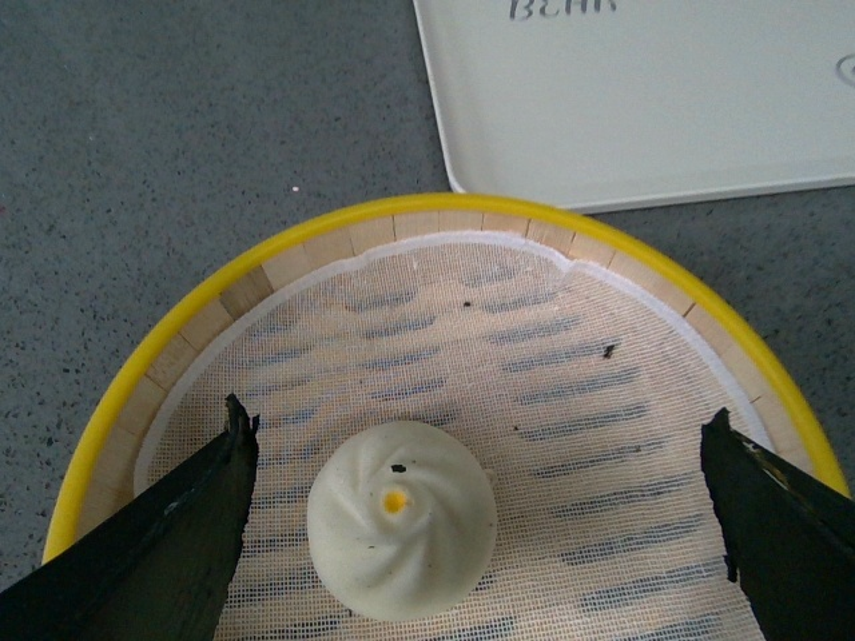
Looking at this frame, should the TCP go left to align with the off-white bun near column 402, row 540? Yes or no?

yes

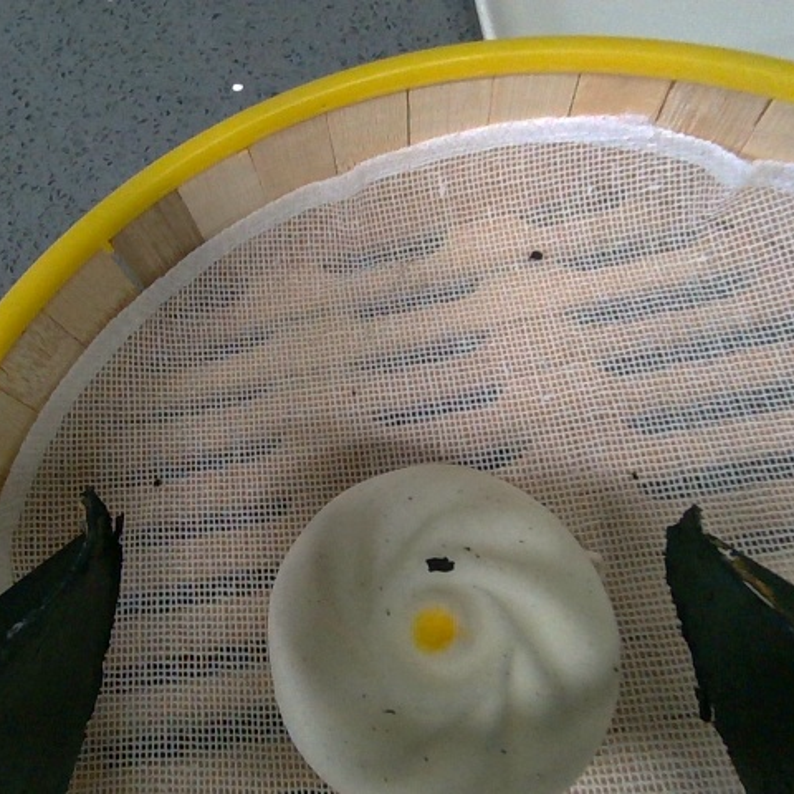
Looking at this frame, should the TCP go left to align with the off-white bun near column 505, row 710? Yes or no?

no

